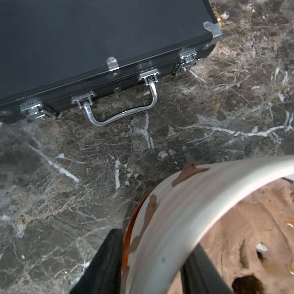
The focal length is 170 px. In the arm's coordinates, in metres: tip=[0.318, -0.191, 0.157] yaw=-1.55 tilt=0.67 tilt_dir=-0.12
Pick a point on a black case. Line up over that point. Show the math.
Black case: pixel (70, 41)
Where the gripper would land: (149, 235)
Offset right in the picture ≈ -0.083 m
Offset up in the picture ≈ 0.176 m
Picture right, in the arm's axes = (cos(yaw), sin(yaw)) = (cos(-1.55), sin(-1.55)) = (0.021, -1.000)
Picture up, in the arm's axes = (-sin(yaw), cos(yaw)) = (1.000, 0.021)
Move = offset right * picture right + offset up * picture up = -0.083 * (0.021, -1.000) + 0.176 * (1.000, 0.021) = (0.174, 0.087) m
New position = tip + move = (0.318, -0.191) + (0.174, 0.087) = (0.492, -0.104) m
Distance to move = sqrt(0.174^2 + 0.087^2) = 0.195 m
Lined up to begin with (within 0.02 m)? 0.195 >= 0.02, so no
